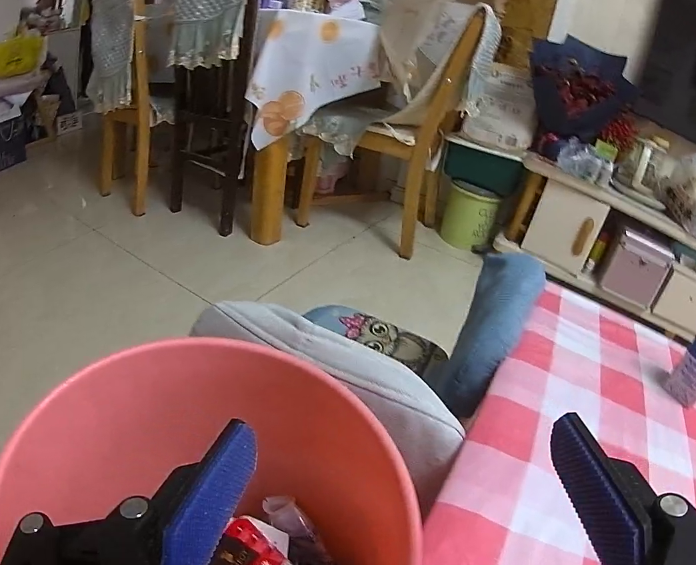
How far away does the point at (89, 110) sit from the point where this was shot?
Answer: 269.9 centimeters
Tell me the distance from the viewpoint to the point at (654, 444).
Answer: 25.9 centimeters
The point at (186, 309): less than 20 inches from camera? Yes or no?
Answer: no
